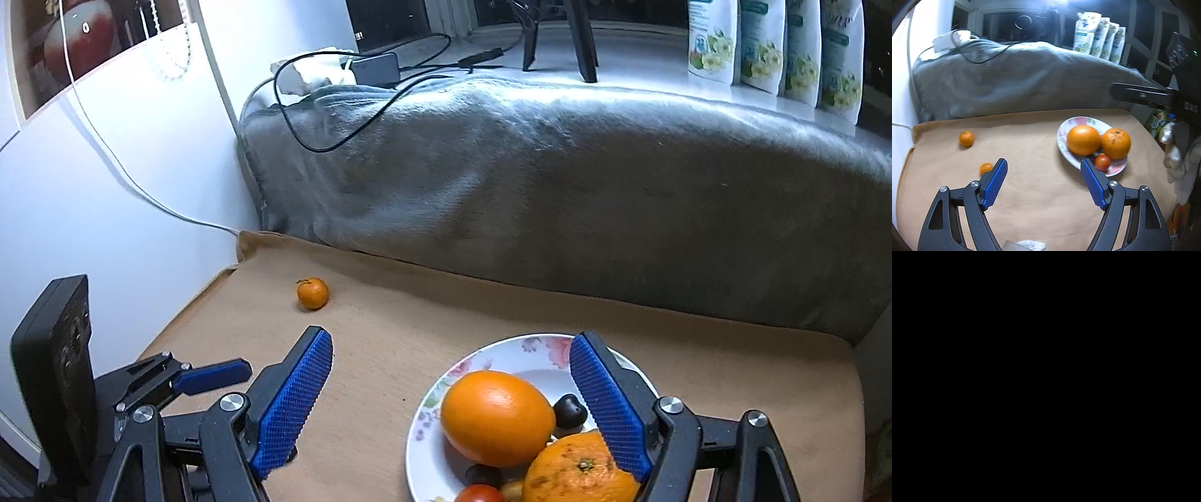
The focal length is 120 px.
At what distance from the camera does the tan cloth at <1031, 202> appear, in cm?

Roughly 16.7 centimetres.

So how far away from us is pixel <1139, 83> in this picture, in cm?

Roughly 35.3 centimetres.

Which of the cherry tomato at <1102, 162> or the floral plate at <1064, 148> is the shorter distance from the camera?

The cherry tomato.

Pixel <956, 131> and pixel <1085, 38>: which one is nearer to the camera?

Pixel <956, 131>.

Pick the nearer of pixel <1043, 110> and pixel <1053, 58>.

Pixel <1053, 58>.

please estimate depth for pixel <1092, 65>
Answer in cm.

Roughly 27.8 centimetres.

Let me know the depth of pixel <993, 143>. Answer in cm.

Roughly 25.0 centimetres.

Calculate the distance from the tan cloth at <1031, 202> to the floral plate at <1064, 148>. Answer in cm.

Roughly 12.0 centimetres.

